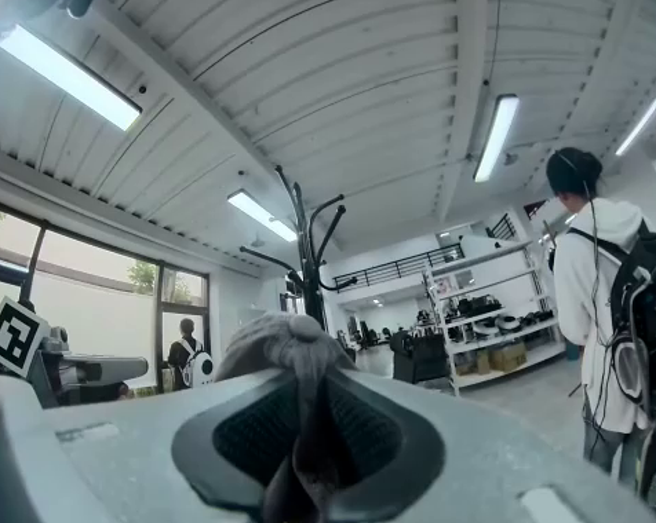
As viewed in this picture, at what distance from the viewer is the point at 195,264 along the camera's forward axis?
9.635ft

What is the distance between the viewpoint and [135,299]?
213.5cm

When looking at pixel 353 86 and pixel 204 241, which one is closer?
pixel 353 86

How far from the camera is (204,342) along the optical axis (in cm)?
285.6

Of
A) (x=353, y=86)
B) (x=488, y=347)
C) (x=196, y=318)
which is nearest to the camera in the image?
(x=353, y=86)

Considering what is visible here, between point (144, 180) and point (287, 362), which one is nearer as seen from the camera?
point (287, 362)

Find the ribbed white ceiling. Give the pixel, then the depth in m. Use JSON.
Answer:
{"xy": [327, 76], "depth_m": 1.213}

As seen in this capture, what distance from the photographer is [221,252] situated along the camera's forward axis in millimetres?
3273

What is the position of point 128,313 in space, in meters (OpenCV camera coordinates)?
(-2.573, 0.662, 2.001)

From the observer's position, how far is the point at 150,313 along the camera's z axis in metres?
2.276

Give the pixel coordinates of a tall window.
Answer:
(79, 289)

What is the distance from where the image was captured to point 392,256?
637.9 cm

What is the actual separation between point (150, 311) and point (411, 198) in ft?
13.281

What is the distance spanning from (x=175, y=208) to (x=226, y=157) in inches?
40.60

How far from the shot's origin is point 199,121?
1.279 m

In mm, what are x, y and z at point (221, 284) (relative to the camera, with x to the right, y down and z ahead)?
(-1778, 377, 3206)

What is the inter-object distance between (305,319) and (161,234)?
10.323ft

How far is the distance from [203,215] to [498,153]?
3373 mm

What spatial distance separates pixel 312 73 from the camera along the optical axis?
1176 millimetres
